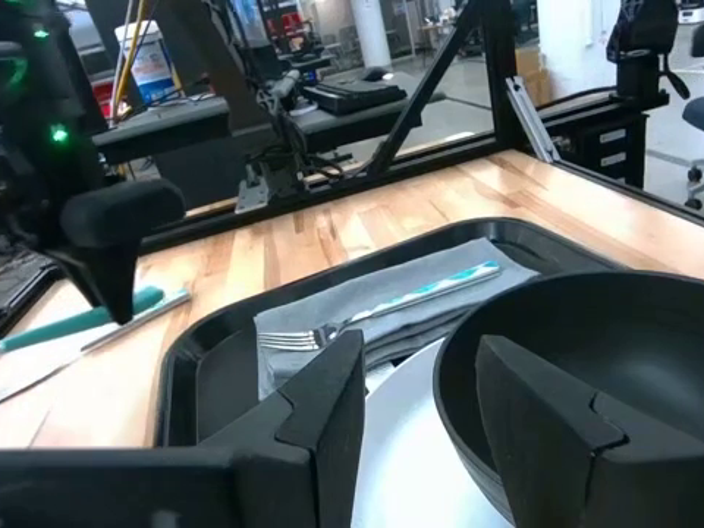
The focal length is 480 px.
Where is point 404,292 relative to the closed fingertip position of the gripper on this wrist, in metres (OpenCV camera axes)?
(0.029, 0.005, 0.299)

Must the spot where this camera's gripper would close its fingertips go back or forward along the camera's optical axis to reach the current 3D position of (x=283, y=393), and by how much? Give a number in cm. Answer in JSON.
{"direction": "back", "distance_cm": 3.4}

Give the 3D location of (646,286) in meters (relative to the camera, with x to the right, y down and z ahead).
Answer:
(0.149, 0.012, 0.231)

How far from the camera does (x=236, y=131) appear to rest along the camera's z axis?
25.82 inches

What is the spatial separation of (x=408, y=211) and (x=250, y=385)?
0.326m

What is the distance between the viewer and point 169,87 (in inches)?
51.84

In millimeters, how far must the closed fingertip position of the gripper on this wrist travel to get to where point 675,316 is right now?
185

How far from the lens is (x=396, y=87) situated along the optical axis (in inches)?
38.63

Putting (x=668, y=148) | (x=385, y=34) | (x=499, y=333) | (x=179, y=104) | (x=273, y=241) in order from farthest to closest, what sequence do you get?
(x=385, y=34), (x=668, y=148), (x=179, y=104), (x=273, y=241), (x=499, y=333)

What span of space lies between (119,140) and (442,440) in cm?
101.5

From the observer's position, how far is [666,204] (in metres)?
0.454

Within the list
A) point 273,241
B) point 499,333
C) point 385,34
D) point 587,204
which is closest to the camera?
point 499,333

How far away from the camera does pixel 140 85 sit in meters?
1.280

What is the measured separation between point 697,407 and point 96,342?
51.8 cm

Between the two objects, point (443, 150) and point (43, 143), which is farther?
point (443, 150)

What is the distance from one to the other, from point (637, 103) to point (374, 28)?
3507 millimetres

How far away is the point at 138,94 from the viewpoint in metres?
1.284

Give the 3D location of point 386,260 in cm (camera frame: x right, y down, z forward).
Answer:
(3.5, -0.4, 47.5)

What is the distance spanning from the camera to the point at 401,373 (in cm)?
29.4

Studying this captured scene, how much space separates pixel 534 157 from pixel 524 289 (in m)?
0.501

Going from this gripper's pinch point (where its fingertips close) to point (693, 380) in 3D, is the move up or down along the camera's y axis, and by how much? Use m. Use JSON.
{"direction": "down", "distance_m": 0.037}

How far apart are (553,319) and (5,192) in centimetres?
32.0

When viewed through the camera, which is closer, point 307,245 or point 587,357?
point 587,357

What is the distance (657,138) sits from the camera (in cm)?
261.7

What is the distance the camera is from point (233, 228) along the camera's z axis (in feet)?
2.377

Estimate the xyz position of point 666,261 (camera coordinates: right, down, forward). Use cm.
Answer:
(25.7, -0.2, 37.2)

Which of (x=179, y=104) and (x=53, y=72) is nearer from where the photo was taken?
(x=53, y=72)
